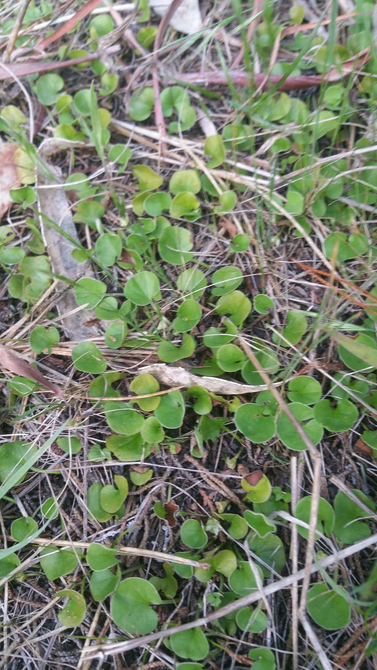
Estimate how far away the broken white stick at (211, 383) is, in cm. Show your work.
Edges: (138, 369), (260, 391)
Physical size ~ 5.3 cm
Size in the image = sqrt((260 - 138)**2 + (391 - 369)**2) = 124 px
Focal length ~ 500 px
Depth = focal length * physical size / size in the image = 500 * 5.3 / 124 = 21.4 cm
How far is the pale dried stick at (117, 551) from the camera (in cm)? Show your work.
Edges: (29, 538), (208, 564)
Physical size ~ 7.3 cm
Size in the image = sqrt((208 - 29)**2 + (564 - 538)**2) = 181 px
Depth = focal length * physical size / size in the image = 500 * 7.3 / 181 = 20.2 cm
